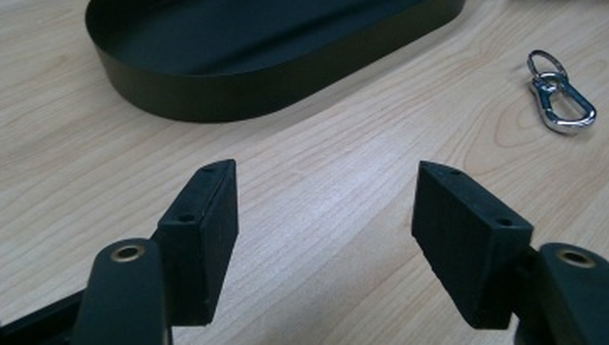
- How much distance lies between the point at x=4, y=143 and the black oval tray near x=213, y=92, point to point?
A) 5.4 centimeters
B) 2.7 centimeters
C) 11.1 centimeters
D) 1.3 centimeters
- C
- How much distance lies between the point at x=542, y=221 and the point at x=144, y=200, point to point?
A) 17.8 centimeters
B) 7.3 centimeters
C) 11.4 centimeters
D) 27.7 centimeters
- A
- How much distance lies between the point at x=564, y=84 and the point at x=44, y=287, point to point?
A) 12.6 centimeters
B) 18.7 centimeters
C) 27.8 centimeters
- C
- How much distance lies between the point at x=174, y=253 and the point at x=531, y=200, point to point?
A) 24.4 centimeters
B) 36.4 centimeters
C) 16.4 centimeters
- C
